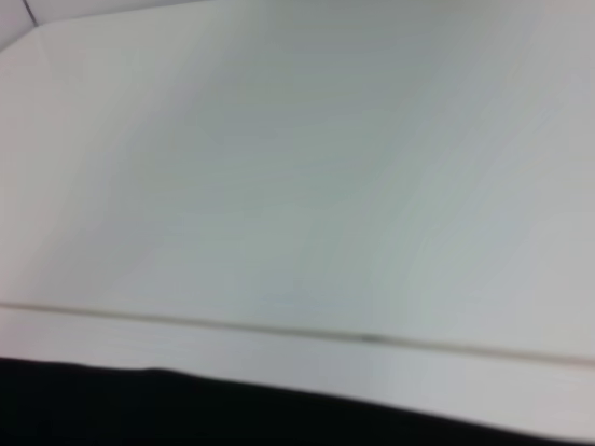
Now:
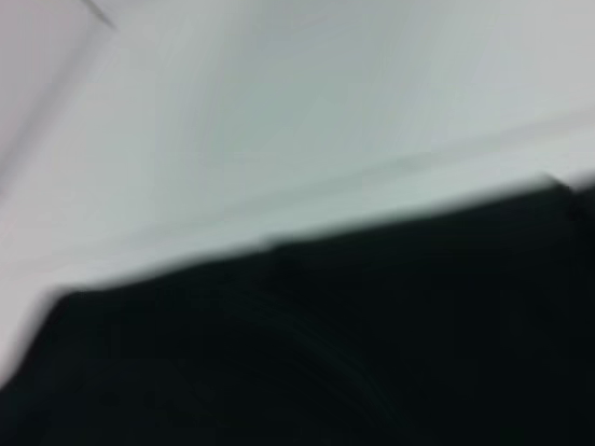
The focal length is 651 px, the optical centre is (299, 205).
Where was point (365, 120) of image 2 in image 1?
[328, 253]
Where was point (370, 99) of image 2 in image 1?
[336, 228]
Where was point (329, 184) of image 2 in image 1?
[267, 326]
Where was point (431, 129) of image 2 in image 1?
[412, 298]
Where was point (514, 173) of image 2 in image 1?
[520, 406]
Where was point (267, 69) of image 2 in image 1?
[214, 142]
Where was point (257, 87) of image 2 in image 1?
[196, 160]
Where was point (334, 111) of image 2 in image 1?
[289, 227]
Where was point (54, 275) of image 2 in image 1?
out of view
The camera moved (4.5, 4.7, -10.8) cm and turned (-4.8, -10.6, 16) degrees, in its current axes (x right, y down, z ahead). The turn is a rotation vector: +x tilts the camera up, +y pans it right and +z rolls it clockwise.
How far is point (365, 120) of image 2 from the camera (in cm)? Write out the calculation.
Same point in image 1: (328, 253)
Lens distortion: small
Corrected for the turn = (328, 253) rotated by (4.8, 10.6, -16) degrees = (454, 172)
Disparity in x = 454 - 365 = 89 px
Pixels from centre = 454 - 299 = 155 px
Depth = (focal length × move right - pixels from centre × move ahead) / disparity = (651 × 4.5 - 155 × (-10.8)) / 89 = (2929.5 - (-1674)) / 89 = 4603.5 / 89 = 51.7 cm
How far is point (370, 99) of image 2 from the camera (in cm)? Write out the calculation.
Same point in image 1: (336, 228)
Lens distortion: small
Corrected for the turn = (336, 228) rotated by (4.8, 10.6, -16) degrees = (456, 145)
Disparity in x = 456 - 370 = 86 px
Pixels from centre = 456 - 299 = 157 px
Depth = (focal length × move right - pixels from centre × move ahead) / disparity = (651 × 4.5 - 157 × (-10.8)) / 86 = (2929.5 - (-1695.6)) / 86 = 4625.1 / 86 = 53.8 cm
